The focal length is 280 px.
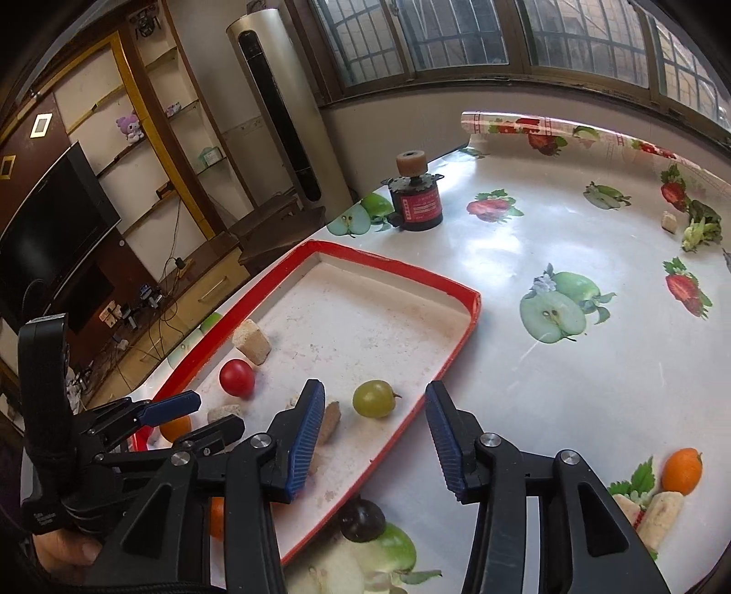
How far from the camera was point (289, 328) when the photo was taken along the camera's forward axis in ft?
0.850

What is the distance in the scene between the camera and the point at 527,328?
0.196 m

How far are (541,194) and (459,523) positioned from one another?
389 mm

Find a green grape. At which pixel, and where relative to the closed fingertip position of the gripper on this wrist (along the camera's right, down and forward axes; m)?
[374,398], offset (0.000, 0.016, 0.042)

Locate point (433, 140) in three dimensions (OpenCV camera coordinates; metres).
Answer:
(0.333, -0.962, 1.315)

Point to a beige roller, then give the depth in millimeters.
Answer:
(412, 163), 266 millimeters

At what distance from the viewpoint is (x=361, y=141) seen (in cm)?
165.3

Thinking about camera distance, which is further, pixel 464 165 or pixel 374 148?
pixel 374 148

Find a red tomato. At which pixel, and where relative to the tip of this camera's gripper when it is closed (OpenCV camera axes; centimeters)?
(235,378), offset (-11.3, 1.5, 7.8)

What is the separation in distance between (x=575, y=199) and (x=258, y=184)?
203.8cm

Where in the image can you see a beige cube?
[669, 223]

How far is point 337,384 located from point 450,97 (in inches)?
57.20

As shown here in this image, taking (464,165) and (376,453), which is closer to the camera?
(376,453)

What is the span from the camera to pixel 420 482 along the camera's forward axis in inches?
5.82

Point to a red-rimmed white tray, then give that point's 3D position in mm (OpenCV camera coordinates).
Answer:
(470, 301), at (73, -10, 200)

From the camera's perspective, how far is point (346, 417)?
0.617 ft

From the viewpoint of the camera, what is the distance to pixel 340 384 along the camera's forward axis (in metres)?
0.206

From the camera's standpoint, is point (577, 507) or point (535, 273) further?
point (535, 273)

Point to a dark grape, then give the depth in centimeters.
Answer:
[362,520], 12.0 centimeters

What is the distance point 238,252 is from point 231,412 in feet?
5.303

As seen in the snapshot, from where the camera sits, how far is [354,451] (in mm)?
171

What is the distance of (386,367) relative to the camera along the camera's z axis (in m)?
0.206

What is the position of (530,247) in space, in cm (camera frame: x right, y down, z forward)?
(16.2, -6.9, 25.3)
